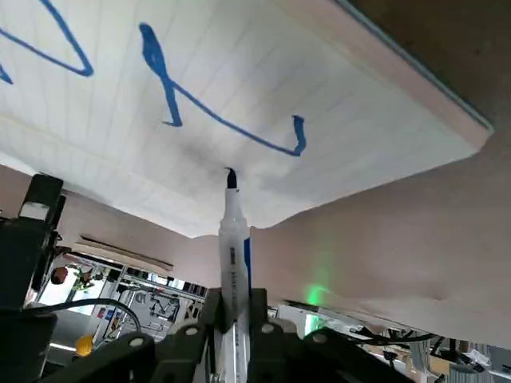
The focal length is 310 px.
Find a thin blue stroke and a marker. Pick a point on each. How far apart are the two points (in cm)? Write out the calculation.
Thin blue stroke: pixel (152, 49), depth ≈ 8.4 cm
Marker: pixel (235, 231), depth ≈ 13.2 cm
Gap across the image ≈ 5.9 cm
Depth gap = 13.2 - 8.4 = 4.8 cm
Total distance = √(gap across the image² + depth gap²) = √(5.9² + 4.8²) = 7.6 cm
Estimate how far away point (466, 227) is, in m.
0.143
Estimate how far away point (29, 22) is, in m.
0.085
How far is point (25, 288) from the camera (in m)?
0.215
